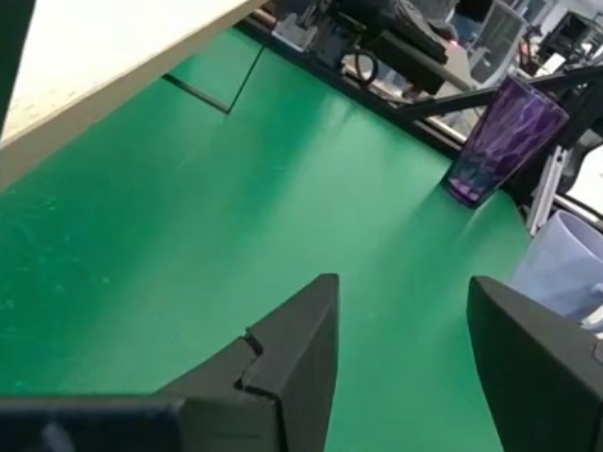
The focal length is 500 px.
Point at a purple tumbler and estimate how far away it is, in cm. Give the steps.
Position in the image: (503, 141)
Edges: (476, 127), (524, 164)
Apparent size = sqrt((524 - 476)**2 + (164 - 127)**2) = 61 px
Actual size ~ 7.7 cm
Depth = focal length * actual size / apparent size = 500 * 7.7 / 61 = 63.1 cm
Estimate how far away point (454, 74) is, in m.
1.015
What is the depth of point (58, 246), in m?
0.260
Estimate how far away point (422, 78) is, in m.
1.004
